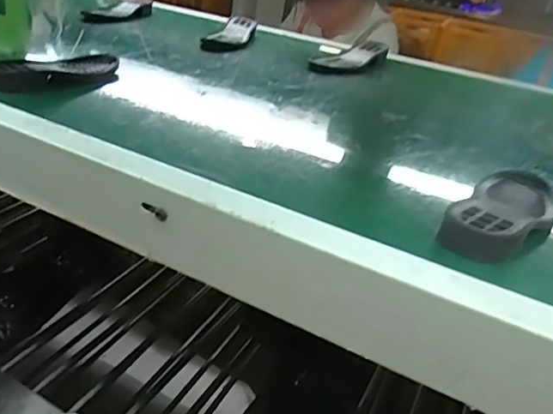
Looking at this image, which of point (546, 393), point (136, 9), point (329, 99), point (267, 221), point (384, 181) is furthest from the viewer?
point (136, 9)

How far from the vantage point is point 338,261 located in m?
0.400

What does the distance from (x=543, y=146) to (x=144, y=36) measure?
705 millimetres

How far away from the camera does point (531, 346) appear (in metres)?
0.353

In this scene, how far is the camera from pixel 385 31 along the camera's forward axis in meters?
1.712

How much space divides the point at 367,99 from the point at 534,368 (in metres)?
0.537

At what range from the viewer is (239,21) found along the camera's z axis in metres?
1.138

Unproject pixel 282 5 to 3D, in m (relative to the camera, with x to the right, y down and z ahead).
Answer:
(0.017, -0.902, 2.390)

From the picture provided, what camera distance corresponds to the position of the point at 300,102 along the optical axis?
757mm

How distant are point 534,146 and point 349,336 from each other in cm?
45.9

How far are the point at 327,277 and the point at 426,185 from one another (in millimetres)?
203

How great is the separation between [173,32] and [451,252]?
0.818 metres

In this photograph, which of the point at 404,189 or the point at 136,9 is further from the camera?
the point at 136,9

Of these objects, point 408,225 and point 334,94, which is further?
point 334,94

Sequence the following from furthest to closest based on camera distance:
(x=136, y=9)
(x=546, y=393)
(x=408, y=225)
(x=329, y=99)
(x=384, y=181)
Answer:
(x=136, y=9) > (x=329, y=99) > (x=384, y=181) > (x=408, y=225) > (x=546, y=393)

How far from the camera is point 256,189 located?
48.9cm

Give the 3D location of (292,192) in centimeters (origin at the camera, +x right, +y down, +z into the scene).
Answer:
(1.3, -1.3, 49.5)

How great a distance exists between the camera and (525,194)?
563 millimetres

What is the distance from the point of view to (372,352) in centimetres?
41.2

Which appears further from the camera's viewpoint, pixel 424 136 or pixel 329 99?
pixel 329 99

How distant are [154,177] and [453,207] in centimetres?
26.4

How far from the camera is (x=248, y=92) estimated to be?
30.19 inches

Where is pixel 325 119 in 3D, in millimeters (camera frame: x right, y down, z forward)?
(63, -116, 709)
